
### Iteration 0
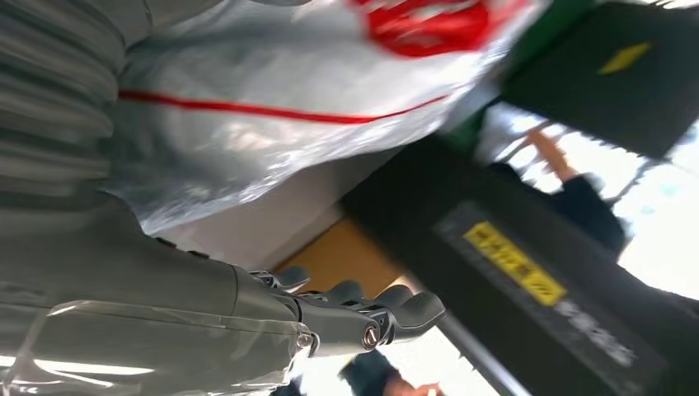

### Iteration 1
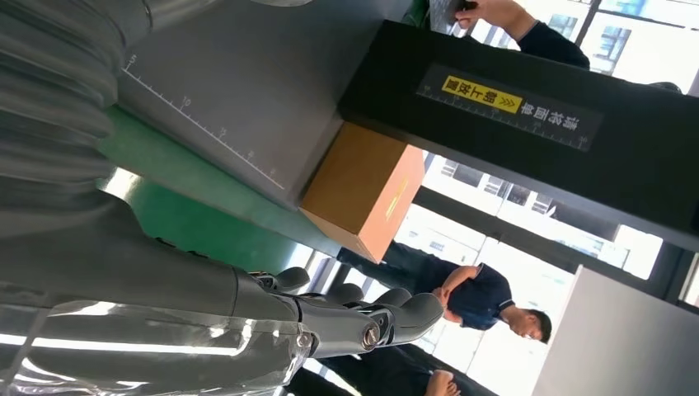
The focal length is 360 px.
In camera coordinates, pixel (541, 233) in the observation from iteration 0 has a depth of 13 inches.
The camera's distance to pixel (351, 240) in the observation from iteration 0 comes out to 16 inches.
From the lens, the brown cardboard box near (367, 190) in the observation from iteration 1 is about 20 inches away.
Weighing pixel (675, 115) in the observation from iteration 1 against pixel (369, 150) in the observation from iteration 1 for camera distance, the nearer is pixel (675, 115) in the observation from iteration 1.
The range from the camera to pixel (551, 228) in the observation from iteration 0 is 13 inches.
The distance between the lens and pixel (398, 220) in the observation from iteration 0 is 14 inches.
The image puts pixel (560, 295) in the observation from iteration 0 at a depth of 12 inches.
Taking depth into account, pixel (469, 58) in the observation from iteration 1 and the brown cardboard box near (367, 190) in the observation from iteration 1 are 8 inches apart.
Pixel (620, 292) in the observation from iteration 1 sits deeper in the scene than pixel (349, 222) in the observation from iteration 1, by 63 inches.
